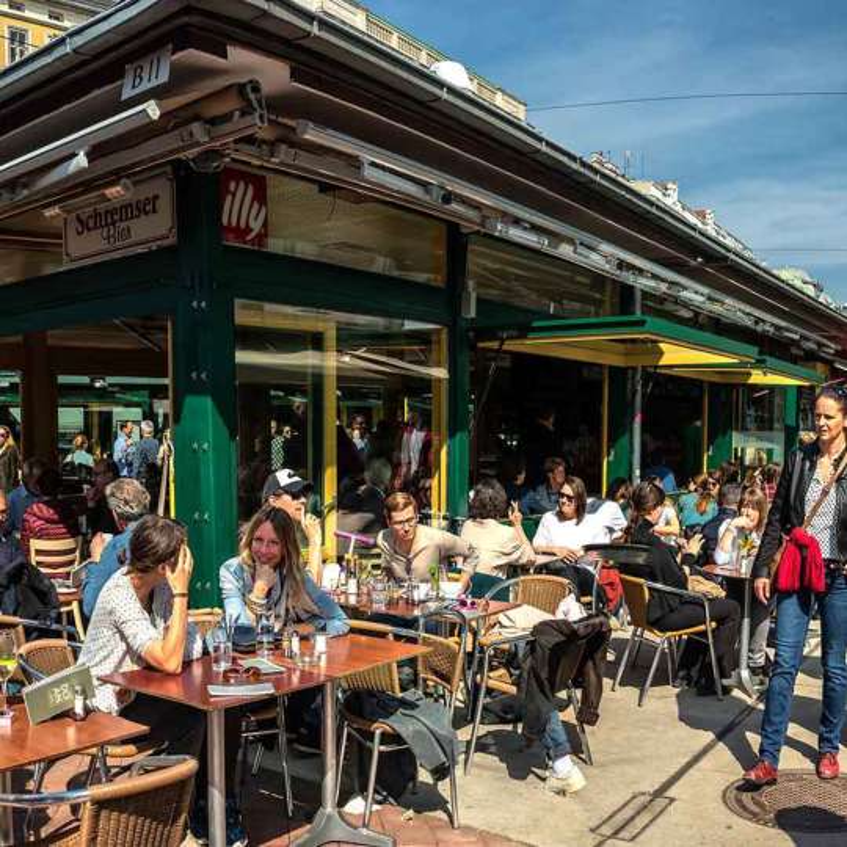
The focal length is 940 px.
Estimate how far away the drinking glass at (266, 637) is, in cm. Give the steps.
Opposite edges: (266, 612), (266, 657)
Actual size: about 19.1 cm
Apparent size = 657 - 612 = 45 px
Depth = focal length * actual size / apparent size = 940 * 19.1 / 45 = 399.0 cm
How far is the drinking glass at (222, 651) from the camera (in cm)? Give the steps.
Opposite edges: (218, 626), (223, 671)
Actual size: about 18.6 cm
Apparent size = sqrt((223 - 218)^2 + (671 - 626)^2) = 45 px
Depth = focal length * actual size / apparent size = 940 * 18.6 / 45 = 388.5 cm
